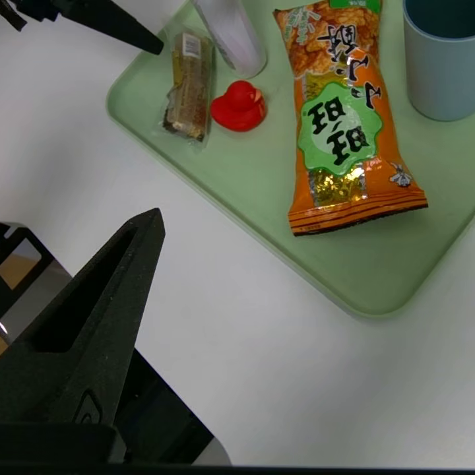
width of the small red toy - 4.7cm
